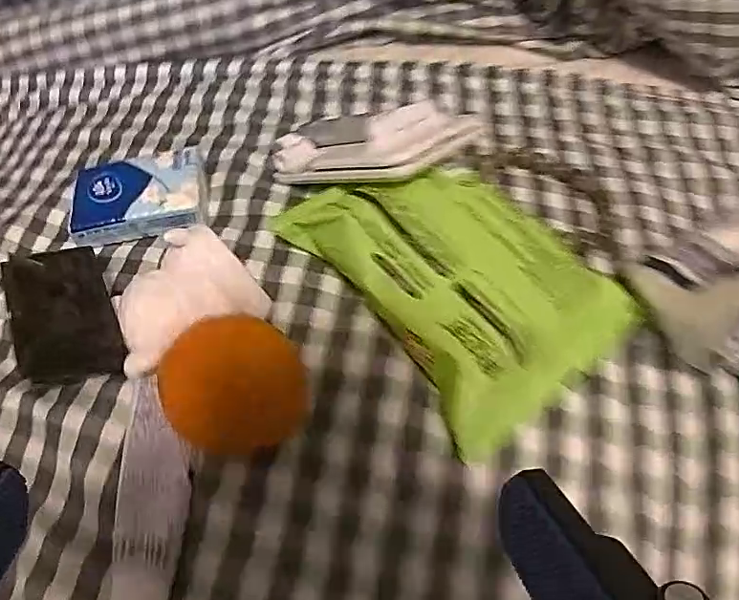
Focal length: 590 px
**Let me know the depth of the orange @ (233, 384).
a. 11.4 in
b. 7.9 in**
b.

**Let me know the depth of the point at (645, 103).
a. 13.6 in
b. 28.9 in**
a.

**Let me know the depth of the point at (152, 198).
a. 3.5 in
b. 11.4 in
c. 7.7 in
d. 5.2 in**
b.

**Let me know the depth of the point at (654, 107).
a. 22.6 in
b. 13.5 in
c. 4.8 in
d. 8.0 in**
b.

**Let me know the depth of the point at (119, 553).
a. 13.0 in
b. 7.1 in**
b.

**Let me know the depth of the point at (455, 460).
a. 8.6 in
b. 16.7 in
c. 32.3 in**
a.

